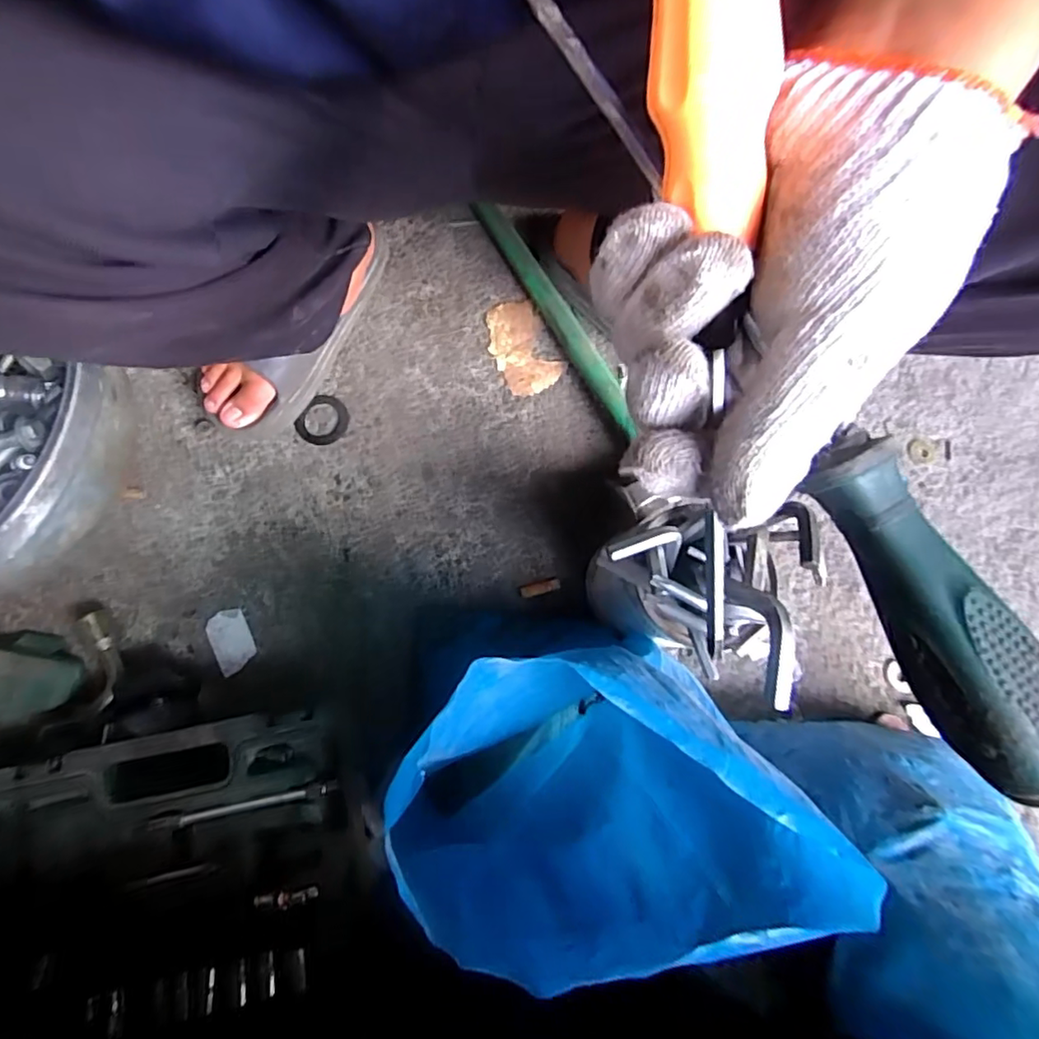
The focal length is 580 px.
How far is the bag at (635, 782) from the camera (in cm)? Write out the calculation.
Endpoints: (392, 879), (884, 879)
Real size: about 34.1 cm
Size in pixels = 884 - 392 = 492 px
Depth = focal length * real size / size in pixels = 580 * 34.1 / 492 = 40.2 cm
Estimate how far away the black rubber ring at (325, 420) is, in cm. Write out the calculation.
Endpoints: (340, 400), (306, 443)
Real size: about 5.7 cm
Size in pixels = sqrt((340 - 306)^2 + (443 - 400)^2) = 55 px
Depth = focal length * real size / size in pixels = 580 * 5.7 / 55 = 60.1 cm
